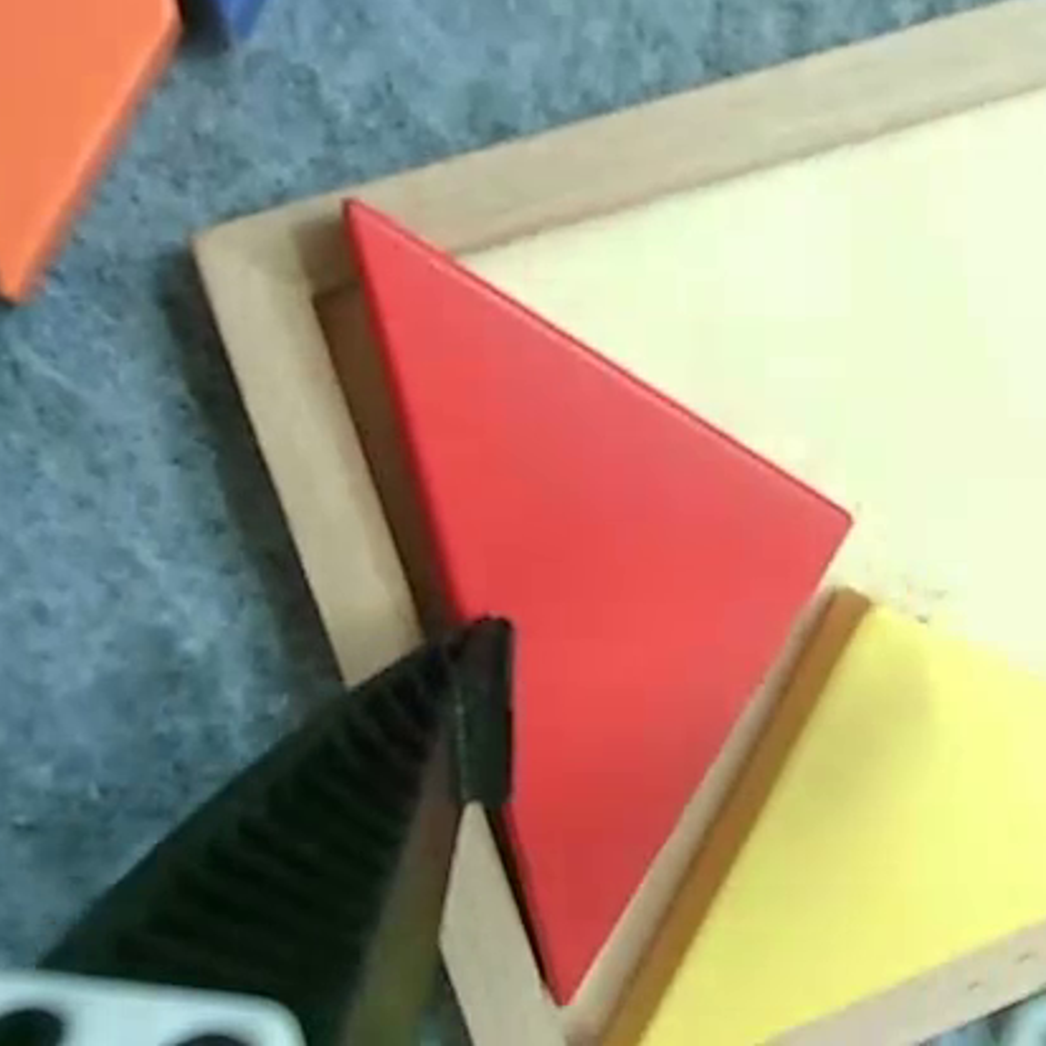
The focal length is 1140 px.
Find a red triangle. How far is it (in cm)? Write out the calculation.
Position in the image: (649, 553)
Opposite edges: (450, 604), (832, 504)
Apparent span = √((832 - 450)² + (604 - 504)²) = 395 px
True span ≈ 4.4 cm
Depth = focal length × true span / apparent span = 1140 × 4.4 / 395 = 12.7 cm
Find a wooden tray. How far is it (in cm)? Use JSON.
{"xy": [958, 229], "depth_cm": 13.9}
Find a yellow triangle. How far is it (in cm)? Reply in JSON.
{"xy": [930, 819], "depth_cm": 14.0}
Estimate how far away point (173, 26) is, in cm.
11.5
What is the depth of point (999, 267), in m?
0.141
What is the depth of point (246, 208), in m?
0.126
